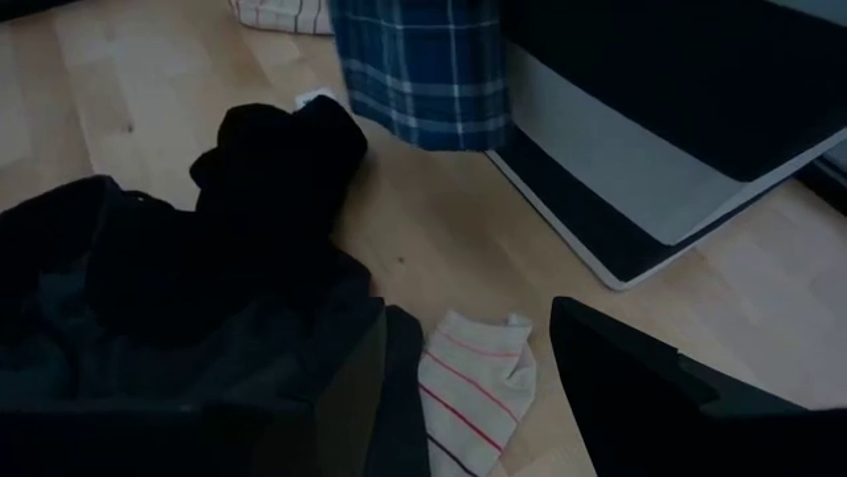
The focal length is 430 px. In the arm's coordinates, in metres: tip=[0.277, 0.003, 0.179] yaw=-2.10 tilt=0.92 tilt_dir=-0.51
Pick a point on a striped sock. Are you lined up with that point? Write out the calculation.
Striped sock: at (477, 386)
Where the gripper would land if lowered vertically: (453, 428)
Offset right in the image ≈ 0.015 m
Offset up in the image ≈ 0.024 m
Image right, in the arm's axes = (cos(yaw), sin(yaw)) = (cos(-2.10), sin(-2.10)) = (-0.505, -0.863)
Image up, in the arm's axes = (-sin(yaw), cos(yaw)) = (0.863, -0.505)
Move = offset right × image right + offset up × image up = 0.015 × (-0.505, -0.863) + 0.024 × (0.863, -0.505) = (0.013, -0.025) m
Target = tip + move = (0.277, 0.003) + (0.013, -0.025) = (0.290, -0.022) m
Distance to move = √(0.013² + (-0.025)²) = 0.028 m
Lined up (within 0.02 m)? 0.028 ≥ 0.02, so no
